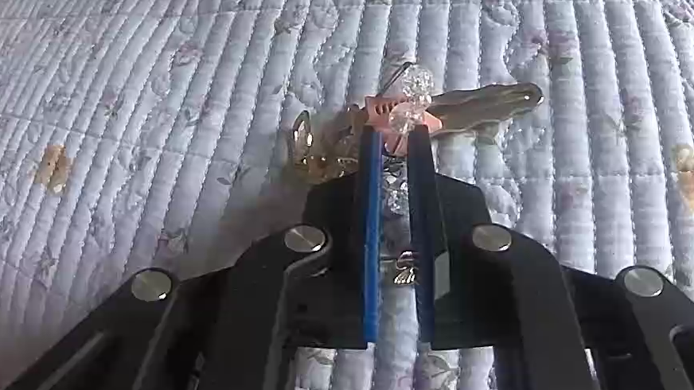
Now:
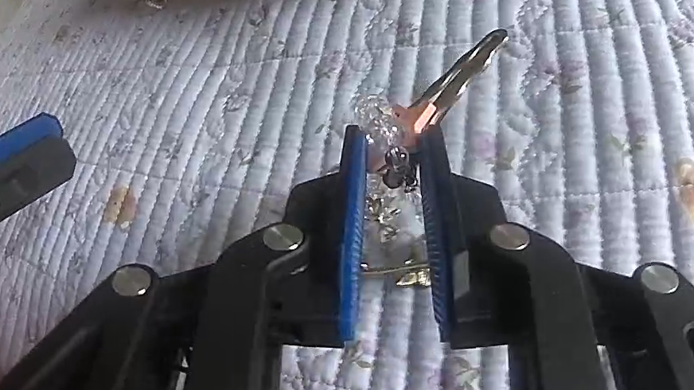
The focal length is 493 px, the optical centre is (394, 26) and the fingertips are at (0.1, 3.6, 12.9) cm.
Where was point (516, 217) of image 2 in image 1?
[500, 199]
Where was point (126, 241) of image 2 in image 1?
[59, 207]
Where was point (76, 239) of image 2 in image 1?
[6, 203]
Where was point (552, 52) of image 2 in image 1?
[539, 21]
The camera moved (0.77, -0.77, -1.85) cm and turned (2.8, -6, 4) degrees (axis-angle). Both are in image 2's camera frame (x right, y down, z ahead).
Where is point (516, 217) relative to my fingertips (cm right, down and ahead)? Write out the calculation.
Same point in image 1: (500, 199)
Lens distortion: large, but it mostly cancels out here
With the camera's turn undone = (500, 199) rotated by (-2.8, 6, -4) degrees = (571, 222)
Disparity in x = 571 - 516 = 55 px
Pixels from centre = 571 - 394 = 177 px
Depth = (focal length * move right - pixels from centre * move ahead) / disparity = (493 * 0.77 - 177 * (-1.85)) / 55 = (379.61 - (-327.45)) / 55 = 707.06 / 55 = 12.9 cm
Right of the camera ≈ 3.5 cm
Down from the camera ≈ 5.4 cm
Offset = (right, down, depth) - fingertips = (3.5, 5.4, 12.9) - (0.1, 3.6, 12.9) = (3.4, 1.8, 0.0) cm
Between the fingers? maybe
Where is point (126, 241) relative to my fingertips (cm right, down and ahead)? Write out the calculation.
Same point in image 1: (59, 207)
Lens distortion: too large to triangulate
Estimated depth ≈ 17.5 cm
Right of the camera ≈ -11.6 cm
Down from the camera ≈ 9.3 cm
Offset = (right, down, depth) - fingertips = (-11.6, 9.3, 17.5) - (0.1, 3.6, 12.9) = (-11.7, 5.7, 4.6) cm
Between the fingers? no
